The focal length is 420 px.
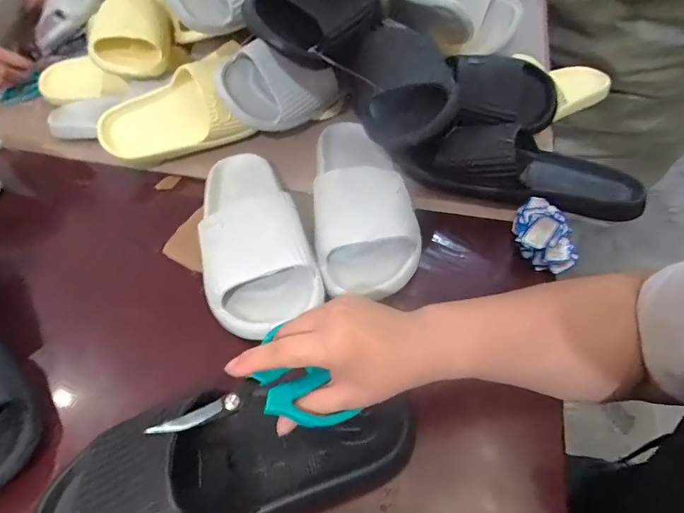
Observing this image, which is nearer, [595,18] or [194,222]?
[194,222]

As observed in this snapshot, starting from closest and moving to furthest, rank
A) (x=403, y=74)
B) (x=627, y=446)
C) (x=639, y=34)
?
1. (x=403, y=74)
2. (x=627, y=446)
3. (x=639, y=34)

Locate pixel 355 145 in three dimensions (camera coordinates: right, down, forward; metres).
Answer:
(0.017, -0.142, 0.540)

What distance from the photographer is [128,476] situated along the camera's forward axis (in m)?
0.275

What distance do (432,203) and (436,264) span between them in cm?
8.9

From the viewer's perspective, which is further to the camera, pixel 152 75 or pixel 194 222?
pixel 152 75

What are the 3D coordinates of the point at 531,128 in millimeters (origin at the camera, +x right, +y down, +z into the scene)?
(230, -155, 508)

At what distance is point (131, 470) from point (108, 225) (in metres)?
0.350

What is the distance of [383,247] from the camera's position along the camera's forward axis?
0.415 meters

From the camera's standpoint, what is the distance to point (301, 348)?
26.6cm

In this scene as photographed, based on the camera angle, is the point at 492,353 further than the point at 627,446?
No

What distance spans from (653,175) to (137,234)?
1364 millimetres

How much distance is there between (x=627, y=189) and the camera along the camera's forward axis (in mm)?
442

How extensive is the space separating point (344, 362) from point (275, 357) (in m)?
0.044

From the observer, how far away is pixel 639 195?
17.15 inches

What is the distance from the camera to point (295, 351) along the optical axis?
0.874 feet

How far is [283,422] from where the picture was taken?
28.3 centimetres

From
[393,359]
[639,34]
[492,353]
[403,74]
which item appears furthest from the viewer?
[639,34]

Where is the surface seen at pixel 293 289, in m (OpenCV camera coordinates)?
(-0.047, 0.032, 0.407)

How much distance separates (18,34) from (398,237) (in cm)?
86.6

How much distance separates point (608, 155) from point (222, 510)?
1303mm

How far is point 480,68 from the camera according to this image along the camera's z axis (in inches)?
19.20

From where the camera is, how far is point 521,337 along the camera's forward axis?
0.305 m
